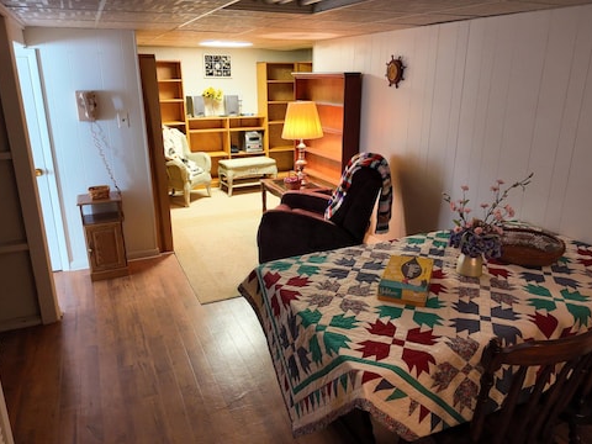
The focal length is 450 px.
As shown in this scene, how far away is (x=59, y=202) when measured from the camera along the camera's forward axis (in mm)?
3823

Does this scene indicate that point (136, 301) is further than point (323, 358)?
Yes

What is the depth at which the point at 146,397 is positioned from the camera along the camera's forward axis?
2337 millimetres

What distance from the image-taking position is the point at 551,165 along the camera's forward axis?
249 centimetres

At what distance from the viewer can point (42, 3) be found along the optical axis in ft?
7.61

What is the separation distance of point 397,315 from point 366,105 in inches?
108

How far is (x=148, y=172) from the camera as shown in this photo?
4005 mm

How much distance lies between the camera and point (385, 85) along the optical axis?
376cm

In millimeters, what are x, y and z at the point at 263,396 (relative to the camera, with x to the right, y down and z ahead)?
(-170, 907, 2333)

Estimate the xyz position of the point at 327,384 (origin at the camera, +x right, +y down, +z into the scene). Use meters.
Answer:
(0.10, 0.54, 1.48)

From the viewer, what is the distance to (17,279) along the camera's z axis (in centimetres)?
296

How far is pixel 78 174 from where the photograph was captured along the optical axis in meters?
3.82

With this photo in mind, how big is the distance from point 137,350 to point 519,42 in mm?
2912

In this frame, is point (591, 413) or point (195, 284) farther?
point (195, 284)

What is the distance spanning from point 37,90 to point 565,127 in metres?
3.70

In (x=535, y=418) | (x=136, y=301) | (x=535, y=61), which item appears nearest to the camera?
(x=535, y=418)

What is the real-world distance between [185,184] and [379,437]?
4.34 meters

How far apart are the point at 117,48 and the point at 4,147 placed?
1.36 meters

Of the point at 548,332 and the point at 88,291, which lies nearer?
the point at 548,332

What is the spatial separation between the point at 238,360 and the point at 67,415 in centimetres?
91

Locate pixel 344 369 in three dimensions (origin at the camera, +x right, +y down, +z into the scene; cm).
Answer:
(15, 46, 140)

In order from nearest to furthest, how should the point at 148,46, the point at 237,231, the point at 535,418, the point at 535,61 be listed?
the point at 535,418 → the point at 535,61 → the point at 237,231 → the point at 148,46

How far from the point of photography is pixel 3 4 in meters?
2.37
